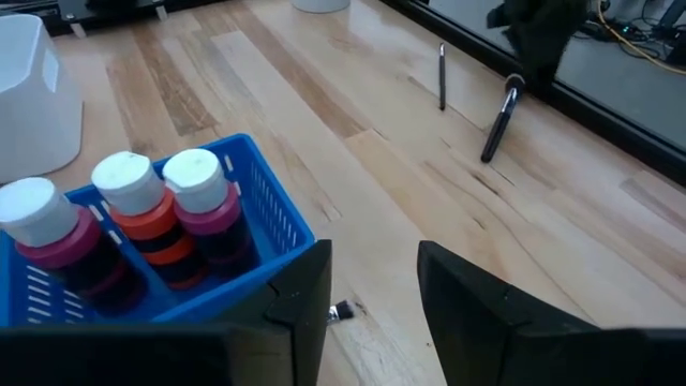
From the wrist camera's point of view, how high or low is the basket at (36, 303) relative to the gripper's aim? down: 2.5 inches
In image terms, is the basket left of the end effector? yes
Measured only along the gripper's pointing direction, how far away from the fingertips is the basket? 2.3 inches
Is the white cap at (39, 214) less than 10 inches from where the fingers end? yes
